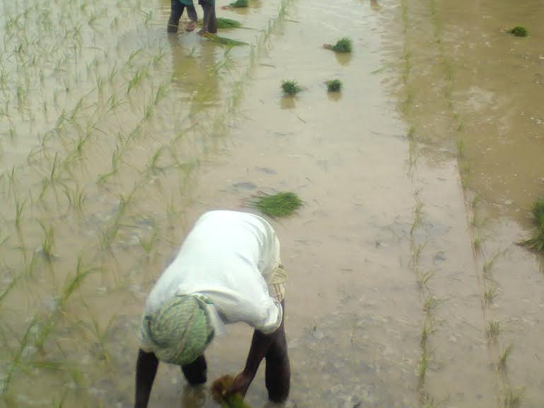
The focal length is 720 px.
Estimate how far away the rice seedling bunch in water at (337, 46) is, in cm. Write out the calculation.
Opposite edges: (323, 46), (353, 46)
Real span ≈ 25.5 cm
Span in the image = 353 − 323 = 30 px
Distance from the camera = focal length × real span ÷ span in the image = 720 × 25.5 ÷ 30 = 612.0 cm
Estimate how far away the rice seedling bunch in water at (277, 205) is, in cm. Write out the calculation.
Opposite edges: (253, 207), (302, 201)
Real span ≈ 25.6 cm
Span in the image = √((302 − 253)² + (207 − 201)²) = 49 px
Distance from the camera = focal length × real span ÷ span in the image = 720 × 25.6 ÷ 49 = 376.2 cm
